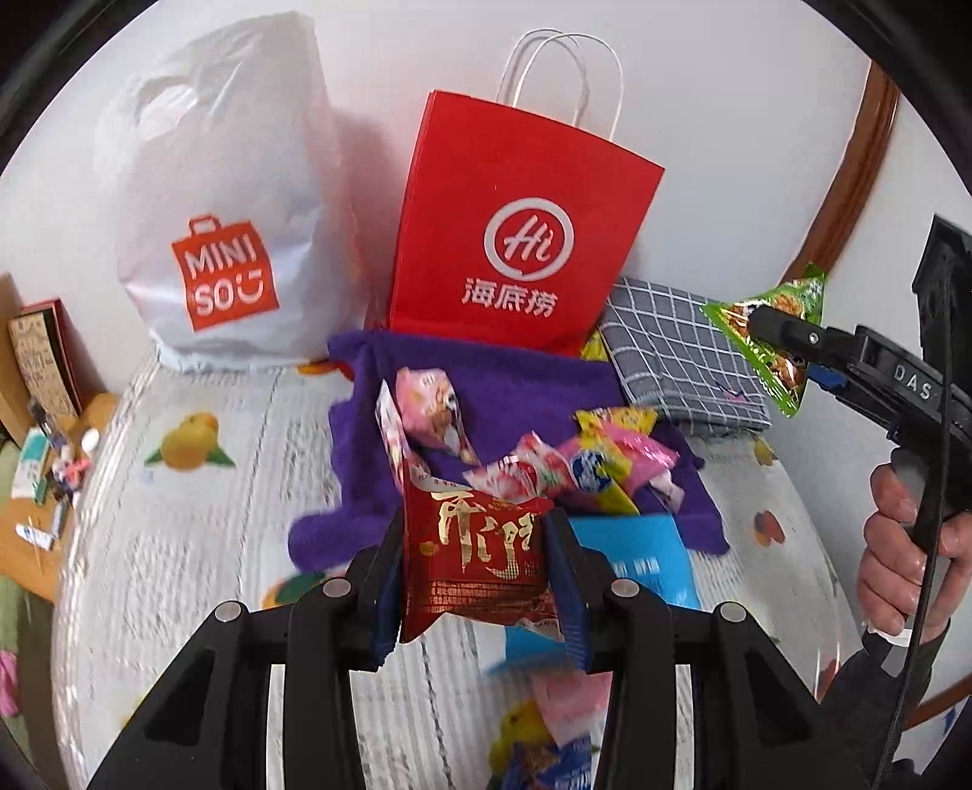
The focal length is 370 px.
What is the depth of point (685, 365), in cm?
45.0
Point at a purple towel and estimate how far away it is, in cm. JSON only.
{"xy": [511, 393], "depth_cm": 39.2}
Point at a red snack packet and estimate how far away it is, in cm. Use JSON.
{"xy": [474, 550], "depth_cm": 9.9}
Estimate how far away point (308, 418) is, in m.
0.303
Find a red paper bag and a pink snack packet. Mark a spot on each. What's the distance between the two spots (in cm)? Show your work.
Red paper bag: at (524, 212), depth ~ 28.8 cm
Pink snack packet: at (426, 398), depth ~ 29.2 cm
Difference across the image ~ 18.4 cm
Depth difference = 29.2 - 28.8 = 0.4 cm
Total distance = sqrt(difference across the image**2 + depth difference**2) = sqrt(18.4**2 + 0.4**2) = 18.4 cm
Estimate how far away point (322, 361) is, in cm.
35.6
